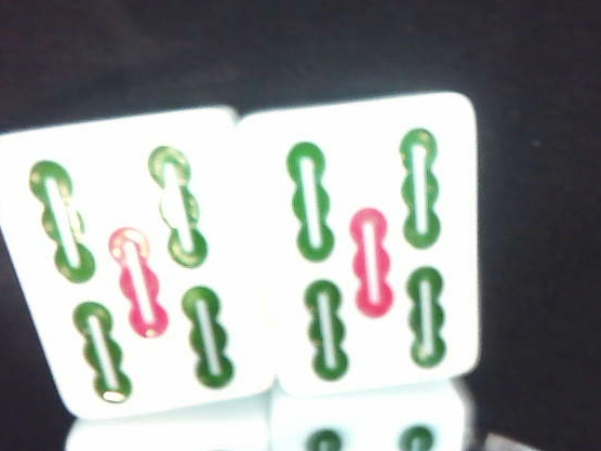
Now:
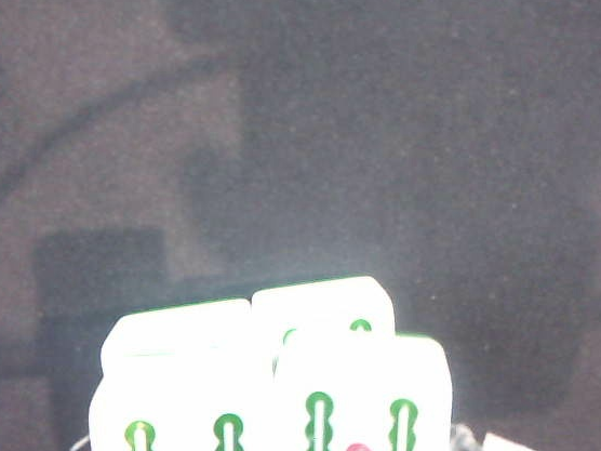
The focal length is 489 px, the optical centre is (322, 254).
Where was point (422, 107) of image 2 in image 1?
out of view
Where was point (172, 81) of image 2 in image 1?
out of view
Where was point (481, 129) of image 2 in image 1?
out of view
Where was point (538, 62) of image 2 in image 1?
out of view
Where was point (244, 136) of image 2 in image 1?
out of view
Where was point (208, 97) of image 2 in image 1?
out of view
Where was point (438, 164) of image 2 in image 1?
out of view
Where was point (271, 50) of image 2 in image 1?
out of view
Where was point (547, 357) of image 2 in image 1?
out of view
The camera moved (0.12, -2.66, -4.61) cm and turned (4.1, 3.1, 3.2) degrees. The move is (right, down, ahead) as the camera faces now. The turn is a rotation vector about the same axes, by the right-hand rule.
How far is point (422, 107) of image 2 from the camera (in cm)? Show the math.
In image 1: out of view, so can't triangulate
Estimated depth ≈ 12.8 cm
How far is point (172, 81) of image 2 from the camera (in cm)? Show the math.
In image 1: out of view, so can't triangulate
Estimated depth ≈ 11.7 cm
